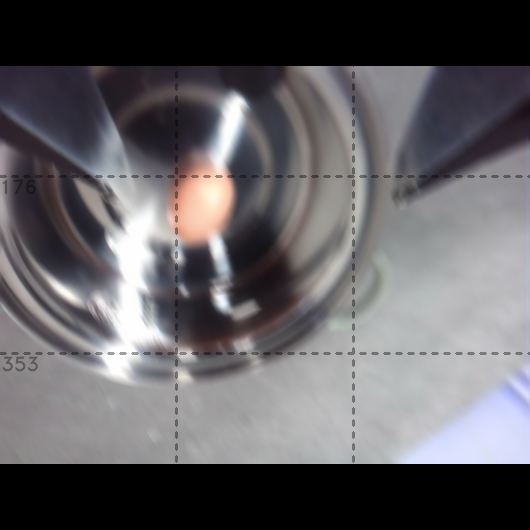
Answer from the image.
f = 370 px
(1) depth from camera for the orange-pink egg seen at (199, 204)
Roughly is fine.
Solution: 256 mm.
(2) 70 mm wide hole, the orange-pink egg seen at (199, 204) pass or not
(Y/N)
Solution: Y.
